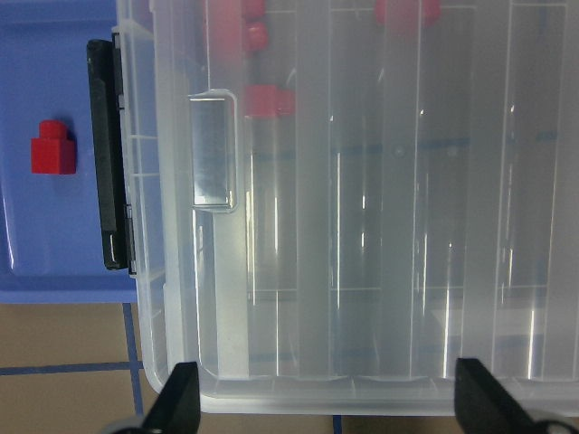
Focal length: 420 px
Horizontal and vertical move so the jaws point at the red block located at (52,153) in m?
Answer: I'd say 0.268 meters to the left and 0.094 meters up.
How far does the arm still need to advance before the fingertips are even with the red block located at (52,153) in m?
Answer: Approximately 0.295 meters.
